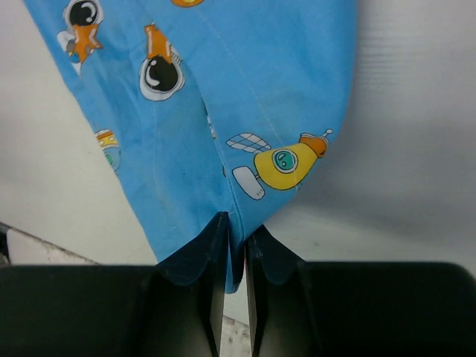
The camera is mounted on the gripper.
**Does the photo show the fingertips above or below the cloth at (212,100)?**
below

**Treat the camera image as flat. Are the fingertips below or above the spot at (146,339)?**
above

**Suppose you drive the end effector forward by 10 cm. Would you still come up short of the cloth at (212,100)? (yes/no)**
no

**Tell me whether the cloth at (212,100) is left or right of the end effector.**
left

